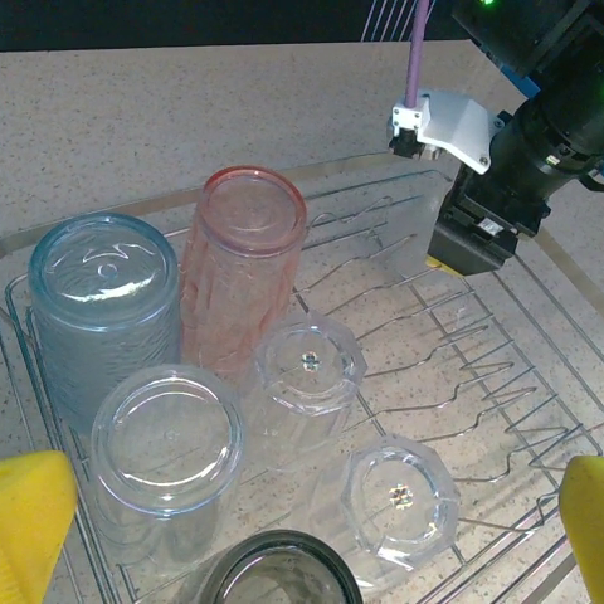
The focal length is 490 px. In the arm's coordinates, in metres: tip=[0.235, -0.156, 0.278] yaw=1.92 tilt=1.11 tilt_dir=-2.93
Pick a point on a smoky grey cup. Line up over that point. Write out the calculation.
Smoky grey cup: at (277, 573)
Where the gripper would land: (235, 557)
Error right in the image ≈ 0.015 m
Error up in the image ≈ -0.005 m
Image right, in the arm's axes = (cos(yaw), sin(yaw)) = (cos(1.92), sin(1.92)) = (-0.342, 0.940)
Image up, in the arm's axes = (-sin(yaw), cos(yaw)) = (-0.940, -0.342)
Move = error right · image right + error up · image up = 0.015 · (-0.342, 0.940) + (-0.005) · (-0.940, -0.342) = (0.000, 0.016) m
Goal = tip + move = (0.235, -0.156) + (0.000, 0.016) = (0.235, -0.140) m
Distance to move = √(0.000² + 0.016²) = 0.016 m
Lined up to begin with (within 0.02 m)? 0.016 < 0.02, so yes
